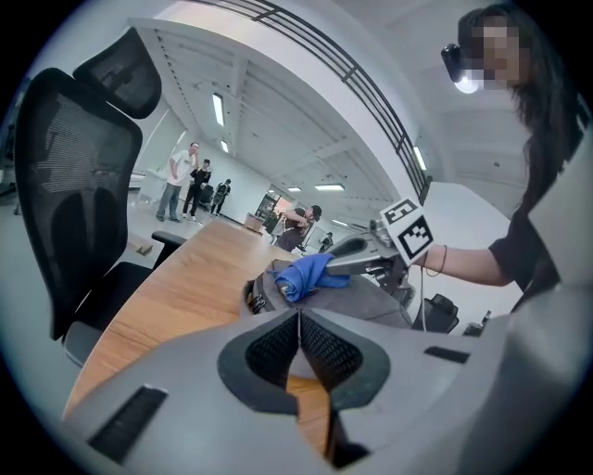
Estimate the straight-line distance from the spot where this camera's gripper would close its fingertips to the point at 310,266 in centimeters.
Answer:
12.2

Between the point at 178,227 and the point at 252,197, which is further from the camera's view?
the point at 252,197

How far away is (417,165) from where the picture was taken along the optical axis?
245.0 centimetres

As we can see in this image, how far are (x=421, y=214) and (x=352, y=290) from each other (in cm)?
20.2

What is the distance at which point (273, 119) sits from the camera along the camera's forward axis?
2.238m

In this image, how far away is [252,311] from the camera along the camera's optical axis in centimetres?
22.2

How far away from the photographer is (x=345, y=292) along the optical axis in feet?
0.895

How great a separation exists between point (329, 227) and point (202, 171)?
4.355 meters

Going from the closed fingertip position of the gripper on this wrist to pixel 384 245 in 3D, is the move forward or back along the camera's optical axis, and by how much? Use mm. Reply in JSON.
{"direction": "forward", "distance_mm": 93}

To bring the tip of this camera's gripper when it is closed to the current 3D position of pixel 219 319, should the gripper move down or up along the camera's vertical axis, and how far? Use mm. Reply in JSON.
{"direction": "down", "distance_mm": 78}

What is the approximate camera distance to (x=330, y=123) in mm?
1783

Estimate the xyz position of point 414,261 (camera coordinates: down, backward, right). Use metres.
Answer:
(0.034, -0.178, 0.179)

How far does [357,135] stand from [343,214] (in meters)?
3.223

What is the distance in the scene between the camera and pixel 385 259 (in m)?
0.197

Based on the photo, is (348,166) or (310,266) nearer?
(310,266)

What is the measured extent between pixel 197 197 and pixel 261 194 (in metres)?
2.343

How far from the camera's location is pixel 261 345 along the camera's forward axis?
63mm

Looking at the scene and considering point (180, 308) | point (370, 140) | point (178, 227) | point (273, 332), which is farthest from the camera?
point (178, 227)

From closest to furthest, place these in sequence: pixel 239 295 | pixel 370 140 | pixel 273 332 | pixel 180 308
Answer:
pixel 273 332
pixel 180 308
pixel 239 295
pixel 370 140

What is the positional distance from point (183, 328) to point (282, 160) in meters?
4.464

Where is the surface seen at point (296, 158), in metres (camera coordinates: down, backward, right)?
(-2.135, -3.367, -0.037)

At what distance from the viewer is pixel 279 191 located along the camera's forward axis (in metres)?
4.936

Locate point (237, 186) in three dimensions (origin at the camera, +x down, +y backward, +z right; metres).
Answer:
(-1.965, -4.811, -2.273)

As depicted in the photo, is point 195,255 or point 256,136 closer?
point 195,255

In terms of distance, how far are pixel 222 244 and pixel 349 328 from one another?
53.8cm

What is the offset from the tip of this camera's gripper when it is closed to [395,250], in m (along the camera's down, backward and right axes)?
(-0.036, -0.078, 0.139)

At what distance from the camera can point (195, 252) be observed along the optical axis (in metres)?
0.334
